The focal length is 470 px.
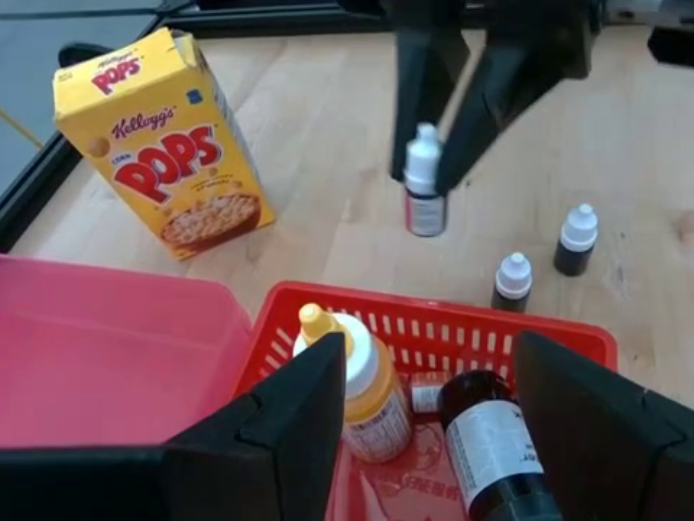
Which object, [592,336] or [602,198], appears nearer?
[592,336]

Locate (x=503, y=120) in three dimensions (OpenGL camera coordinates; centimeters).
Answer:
(6.2, 5.5, -18.0)

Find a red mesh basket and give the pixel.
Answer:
(586, 343)

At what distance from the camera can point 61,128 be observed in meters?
0.236

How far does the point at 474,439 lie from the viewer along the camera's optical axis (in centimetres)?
17.4

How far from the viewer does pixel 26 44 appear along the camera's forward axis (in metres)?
2.654

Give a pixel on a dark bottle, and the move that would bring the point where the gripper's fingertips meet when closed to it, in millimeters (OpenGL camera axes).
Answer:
(496, 440), offset (37, -47, -61)

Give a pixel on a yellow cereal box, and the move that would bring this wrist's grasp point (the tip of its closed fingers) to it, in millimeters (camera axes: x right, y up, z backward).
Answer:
[165,145], offset (-115, 82, -151)

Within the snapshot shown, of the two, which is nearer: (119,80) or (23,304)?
(119,80)

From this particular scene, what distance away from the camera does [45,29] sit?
2.705m

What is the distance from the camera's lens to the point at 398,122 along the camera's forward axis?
18.7 cm

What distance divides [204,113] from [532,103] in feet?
0.540

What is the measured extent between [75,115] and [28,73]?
2.778 m

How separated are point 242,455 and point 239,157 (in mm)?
246

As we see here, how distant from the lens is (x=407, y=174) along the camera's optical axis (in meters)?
0.189

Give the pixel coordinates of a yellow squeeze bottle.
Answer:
[354,379]

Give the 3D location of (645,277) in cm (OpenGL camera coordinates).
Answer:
(16.4, -0.9, -24.4)

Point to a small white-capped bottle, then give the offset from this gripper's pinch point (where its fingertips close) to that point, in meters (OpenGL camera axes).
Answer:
(424, 190), offset (0.013, 0.049, -0.081)

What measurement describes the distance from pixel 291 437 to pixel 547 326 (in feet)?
0.488

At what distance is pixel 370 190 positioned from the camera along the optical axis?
32.6 centimetres

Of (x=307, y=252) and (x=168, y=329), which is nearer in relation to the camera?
(x=168, y=329)

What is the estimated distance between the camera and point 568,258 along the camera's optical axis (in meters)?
0.241
